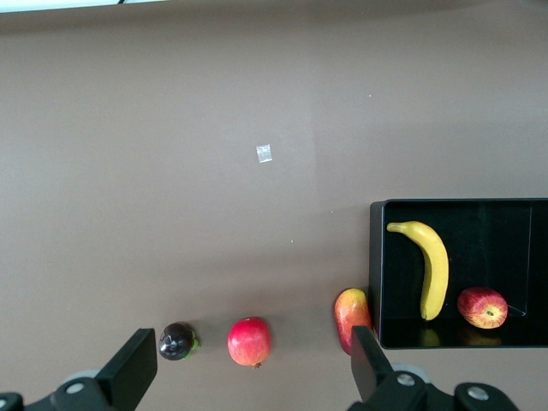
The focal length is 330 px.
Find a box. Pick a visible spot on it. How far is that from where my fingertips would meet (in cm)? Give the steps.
Where the fingertips would meet: pixel (255, 334), depth ≈ 16.4 cm
Box: pixel (495, 237), depth ≈ 61.1 cm
Forward = object depth − fingertip depth = 61.1 − 16.4 = 44.7 cm
Right of the fingertips ≈ 41.6 cm
Down from the fingertips ≈ -0.9 cm
Distance = √(forward² + right² + down²) = √(44.7² + 41.6² + (-0.9)²) = 61.1 cm
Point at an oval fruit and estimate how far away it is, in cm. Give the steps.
Location: (351, 304)
Edges: (336, 324), (370, 317)
Apparent span = √((370 − 336)² + (324 − 317)²) = 35 px
True span ≈ 5.9 cm
Distance = focal length × true span / apparent span = 330 × 5.9 / 35 = 55.6 cm
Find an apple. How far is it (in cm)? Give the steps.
Location: (482, 306)
Edges: (482, 287), (482, 328)
Apparent span = 328 − 287 = 41 px
True span ≈ 7.0 cm
Distance = focal length × true span / apparent span = 330 × 7.0 / 41 = 56.3 cm
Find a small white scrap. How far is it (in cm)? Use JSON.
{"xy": [263, 150], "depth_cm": 59.7}
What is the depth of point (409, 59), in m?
0.586
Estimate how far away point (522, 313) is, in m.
0.619
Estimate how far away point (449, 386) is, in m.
0.638
